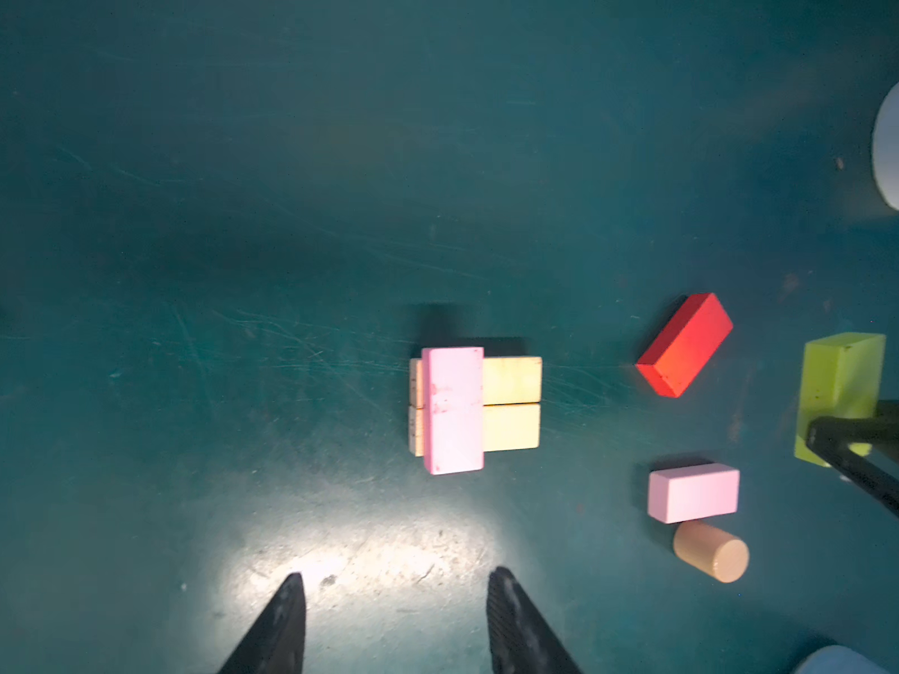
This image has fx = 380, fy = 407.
The actual length of the small pink block seen at <693, 492> is close to 6.5 centimetres.
Seen from the camera, the small pink block seen at <693, 492> lies at a depth of 25.2 centimetres.
